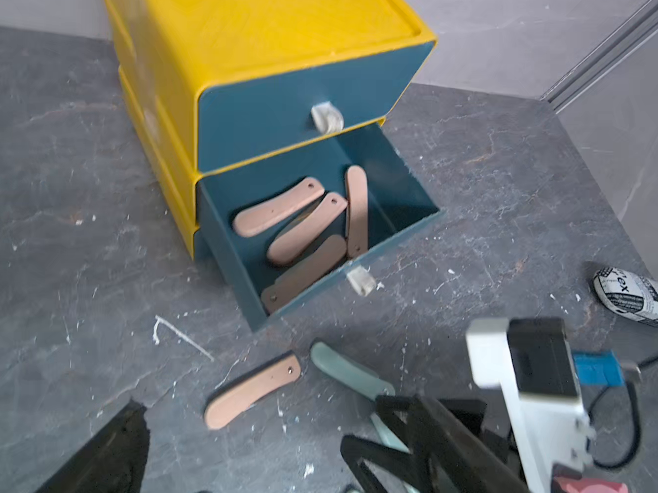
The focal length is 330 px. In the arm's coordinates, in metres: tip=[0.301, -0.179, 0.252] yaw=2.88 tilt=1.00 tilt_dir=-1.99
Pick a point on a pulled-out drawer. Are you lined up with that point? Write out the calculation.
Pulled-out drawer: at (398, 193)
Spot straight below the gripper: (214, 432)
Error right in the image ≈ 0.148 m
Error up in the image ≈ 0.189 m
Image right, in the arm's axes = (cos(yaw), sin(yaw)) = (cos(2.88), sin(2.88)) = (-0.966, 0.259)
Image up, in the arm's axes = (-sin(yaw), cos(yaw)) = (-0.259, -0.966)
Move = error right × image right + error up × image up = 0.148 × (-0.966, 0.259) + 0.189 × (-0.259, -0.966) = (-0.192, -0.144) m
Goal = tip + move = (0.301, -0.179) + (-0.192, -0.144) = (0.109, -0.323) m
Length of the move = √((-0.192)² + (-0.144)²) = 0.240 m
Lined up (within 0.02 m)? 0.240 ≥ 0.02, so no
